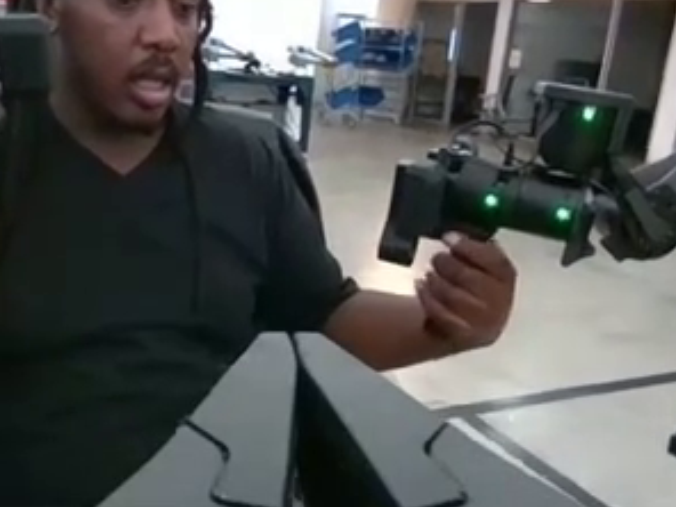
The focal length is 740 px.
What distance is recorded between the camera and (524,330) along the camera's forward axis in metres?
3.690

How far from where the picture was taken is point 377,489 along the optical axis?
6.7 centimetres

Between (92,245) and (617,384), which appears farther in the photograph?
(617,384)

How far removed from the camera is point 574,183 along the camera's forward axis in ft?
2.130

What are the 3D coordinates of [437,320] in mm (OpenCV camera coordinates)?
(90, 63, 727)

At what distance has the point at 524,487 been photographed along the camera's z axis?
0.066 metres

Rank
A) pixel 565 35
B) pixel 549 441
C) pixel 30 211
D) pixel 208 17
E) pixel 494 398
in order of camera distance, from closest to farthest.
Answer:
pixel 30 211 < pixel 208 17 < pixel 549 441 < pixel 494 398 < pixel 565 35

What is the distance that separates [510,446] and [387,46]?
4361 millimetres

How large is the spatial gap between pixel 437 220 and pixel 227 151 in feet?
1.085

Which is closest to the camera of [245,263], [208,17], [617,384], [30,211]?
[30,211]

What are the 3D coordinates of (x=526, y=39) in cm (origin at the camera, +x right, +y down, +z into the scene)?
(159.3, -185.7, 670.0)

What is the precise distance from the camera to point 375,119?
6.530 metres

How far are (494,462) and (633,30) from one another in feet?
24.607

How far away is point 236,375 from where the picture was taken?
8.7 centimetres

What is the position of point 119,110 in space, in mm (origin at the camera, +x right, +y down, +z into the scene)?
(-231, -151, 754)

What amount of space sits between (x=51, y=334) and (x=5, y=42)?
1.127 feet

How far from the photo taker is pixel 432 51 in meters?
6.616

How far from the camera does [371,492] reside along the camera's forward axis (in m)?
0.069

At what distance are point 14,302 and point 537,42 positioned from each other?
6.624 meters

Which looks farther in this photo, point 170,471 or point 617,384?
point 617,384

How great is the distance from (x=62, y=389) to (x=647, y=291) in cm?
424.1

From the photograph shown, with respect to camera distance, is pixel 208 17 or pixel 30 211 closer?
pixel 30 211

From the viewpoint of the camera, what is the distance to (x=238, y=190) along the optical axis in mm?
875
